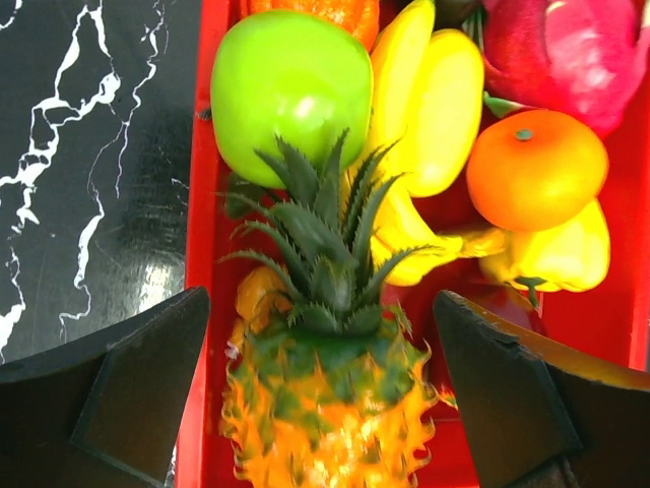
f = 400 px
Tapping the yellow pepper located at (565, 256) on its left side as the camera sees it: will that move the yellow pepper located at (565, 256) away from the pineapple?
yes

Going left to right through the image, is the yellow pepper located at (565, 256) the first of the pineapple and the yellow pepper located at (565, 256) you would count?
no

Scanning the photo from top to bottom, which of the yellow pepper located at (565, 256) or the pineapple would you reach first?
the yellow pepper

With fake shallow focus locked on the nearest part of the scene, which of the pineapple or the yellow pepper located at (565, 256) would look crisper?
the pineapple

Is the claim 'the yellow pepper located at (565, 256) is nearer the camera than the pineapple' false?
yes

